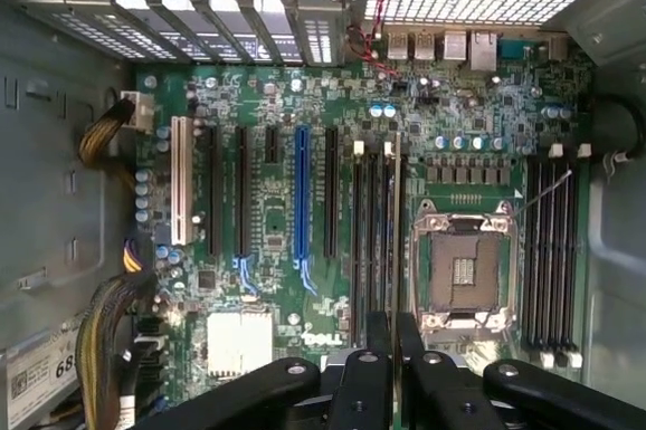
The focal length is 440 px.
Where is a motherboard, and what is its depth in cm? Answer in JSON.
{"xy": [311, 197], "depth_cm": 30.9}
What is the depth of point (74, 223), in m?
0.248
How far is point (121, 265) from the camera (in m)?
0.299
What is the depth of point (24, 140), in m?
0.207
